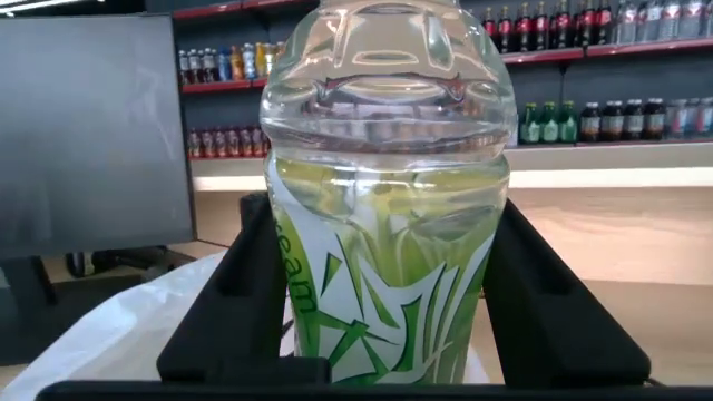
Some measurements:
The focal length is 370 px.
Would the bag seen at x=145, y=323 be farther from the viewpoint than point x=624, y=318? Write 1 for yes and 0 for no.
0
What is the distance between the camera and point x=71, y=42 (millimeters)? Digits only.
416
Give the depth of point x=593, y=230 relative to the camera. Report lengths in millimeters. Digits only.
453
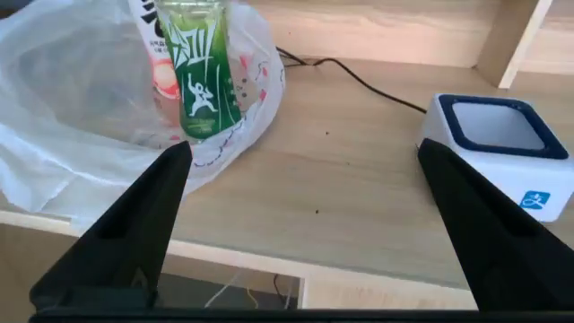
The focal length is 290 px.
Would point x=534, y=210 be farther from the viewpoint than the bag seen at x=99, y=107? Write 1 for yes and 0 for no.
0
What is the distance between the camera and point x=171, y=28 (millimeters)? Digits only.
255
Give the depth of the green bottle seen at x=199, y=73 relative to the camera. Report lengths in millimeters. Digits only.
279
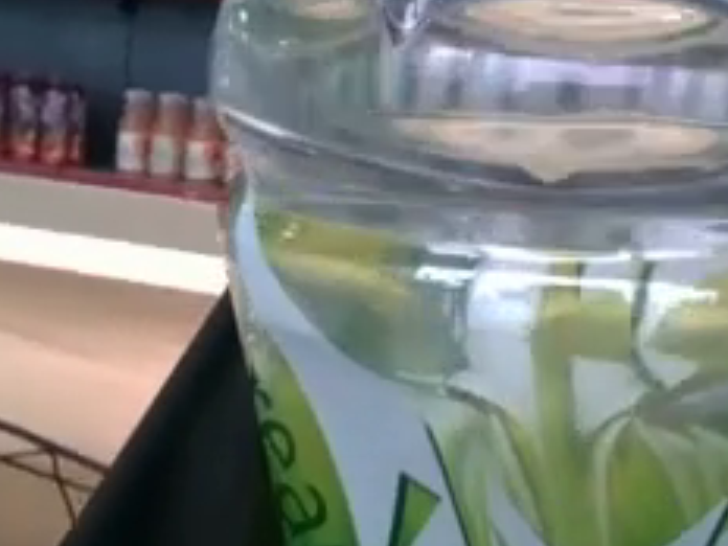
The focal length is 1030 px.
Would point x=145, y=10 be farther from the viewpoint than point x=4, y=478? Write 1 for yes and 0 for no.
1
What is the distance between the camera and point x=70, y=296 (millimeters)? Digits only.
616
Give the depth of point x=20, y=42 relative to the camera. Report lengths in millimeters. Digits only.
1950
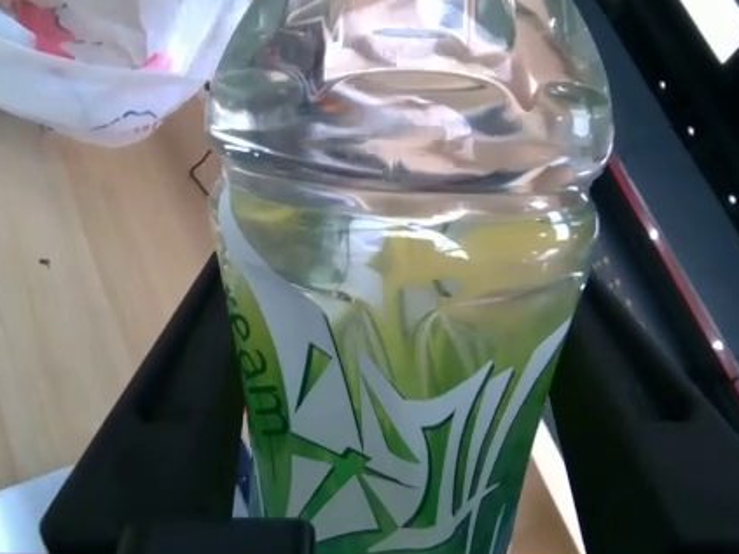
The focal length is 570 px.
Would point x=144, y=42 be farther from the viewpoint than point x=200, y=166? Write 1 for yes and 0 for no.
0
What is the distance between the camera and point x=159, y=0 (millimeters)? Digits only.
358
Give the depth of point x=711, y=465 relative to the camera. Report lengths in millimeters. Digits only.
73
